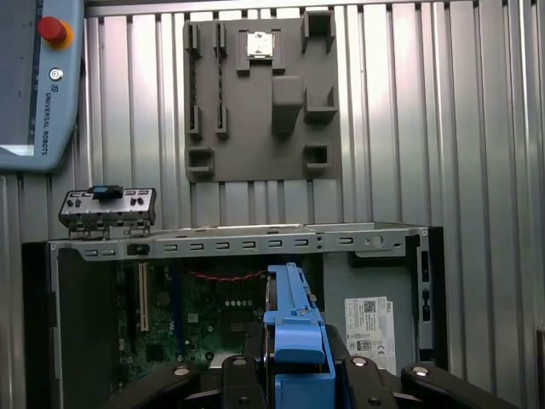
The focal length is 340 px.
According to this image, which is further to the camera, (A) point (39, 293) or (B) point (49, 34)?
(B) point (49, 34)

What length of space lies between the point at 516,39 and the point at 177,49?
468 mm

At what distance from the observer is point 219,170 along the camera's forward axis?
45.1 centimetres

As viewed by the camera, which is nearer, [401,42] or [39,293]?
[39,293]

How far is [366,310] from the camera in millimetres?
297

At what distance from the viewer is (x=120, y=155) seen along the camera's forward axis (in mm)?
460

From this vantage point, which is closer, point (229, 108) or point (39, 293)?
point (39, 293)

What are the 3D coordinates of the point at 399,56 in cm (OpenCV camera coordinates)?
(17.6, -21.0, 46.1)

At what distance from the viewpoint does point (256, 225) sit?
17.93 inches

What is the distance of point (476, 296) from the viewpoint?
456mm

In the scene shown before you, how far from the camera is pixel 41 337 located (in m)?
0.283

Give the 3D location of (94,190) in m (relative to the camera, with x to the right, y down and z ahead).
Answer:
(-0.171, -0.018, 0.321)

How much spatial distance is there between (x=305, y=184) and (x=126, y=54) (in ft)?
0.999

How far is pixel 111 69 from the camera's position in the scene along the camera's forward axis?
1.512 ft

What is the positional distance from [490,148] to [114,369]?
0.580 meters

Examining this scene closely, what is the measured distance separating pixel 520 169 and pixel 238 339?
17.57 inches

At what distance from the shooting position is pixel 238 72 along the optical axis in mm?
447

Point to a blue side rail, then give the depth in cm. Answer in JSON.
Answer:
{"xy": [298, 342], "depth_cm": 11.6}
